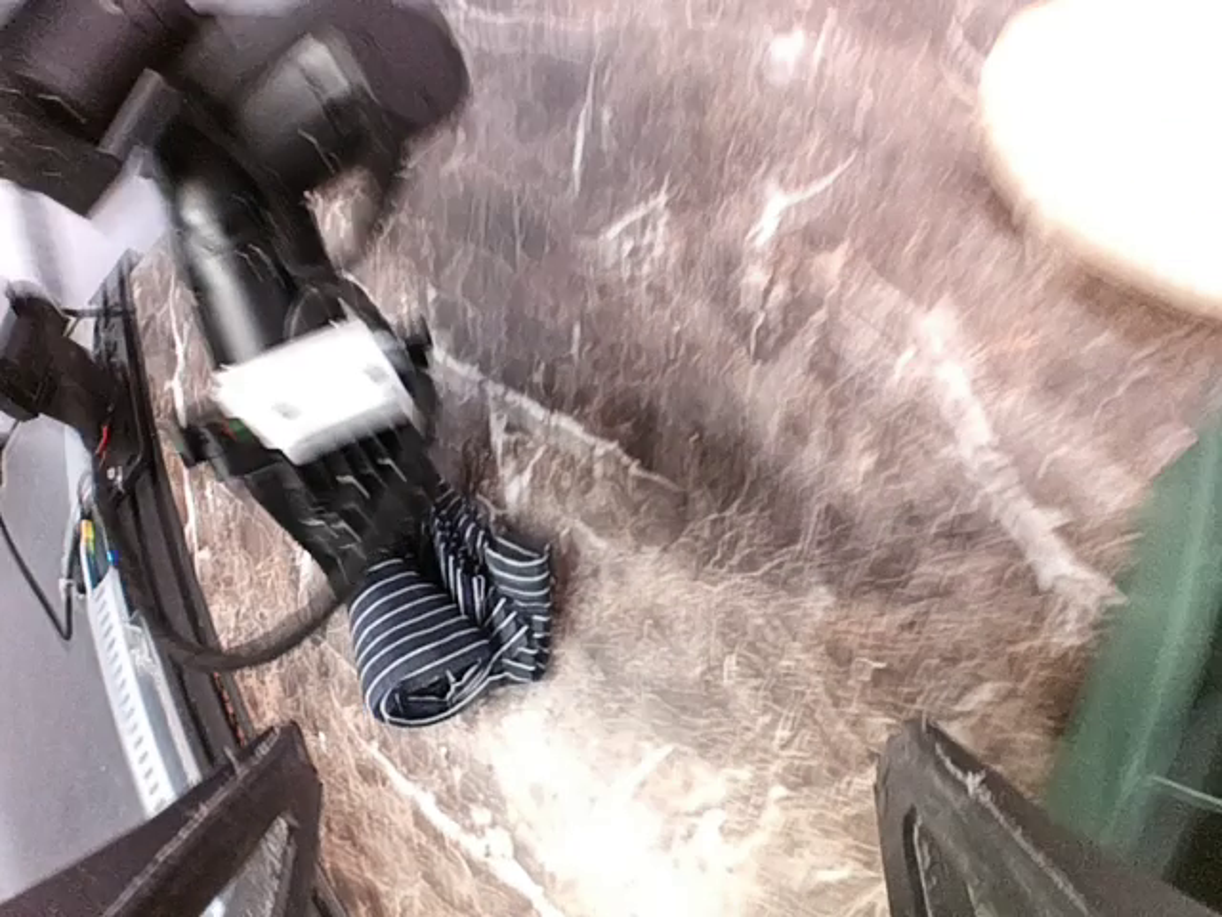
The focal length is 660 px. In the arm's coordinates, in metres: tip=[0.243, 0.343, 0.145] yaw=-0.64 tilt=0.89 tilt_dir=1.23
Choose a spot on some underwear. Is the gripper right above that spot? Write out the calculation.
Underwear: at (451, 623)
Where the gripper would land: (731, 743)
Offset right in the picture ~ -0.098 m
Offset up in the picture ~ 0.045 m
Picture right, in the arm's axes = (cos(yaw), sin(yaw)) = (cos(-0.64), sin(-0.64)) = (0.802, -0.597)
Picture up, in the arm's axes = (-sin(yaw), cos(yaw)) = (0.597, 0.802)
Move = offset right * picture right + offset up * picture up = -0.098 * (0.802, -0.597) + 0.045 * (0.597, 0.802) = (-0.052, 0.095) m
Goal = tip + move = (0.243, 0.343) + (-0.052, 0.095) = (0.191, 0.438) m
Length of the move = sqrt((-0.052)**2 + 0.095**2) = 0.108 m
Lined up (within 0.02 m)? 0.108 >= 0.02, so no
